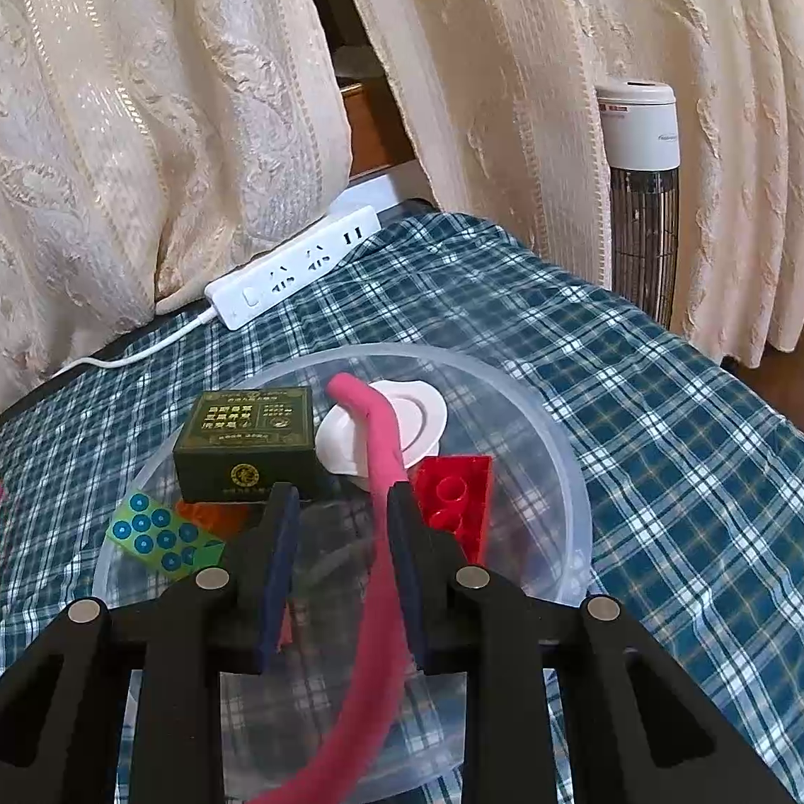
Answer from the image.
Operator: What's the actual width across the white power strip at (266, 281) (cm)?
Robot: 4.6
Operator: Give me the range from the camera to the dark green box. Measure in cm.
Robot: 19.3
Operator: If you measured from the camera, would the red block or the white power strip at (266, 281) be closer?
Robot: red block
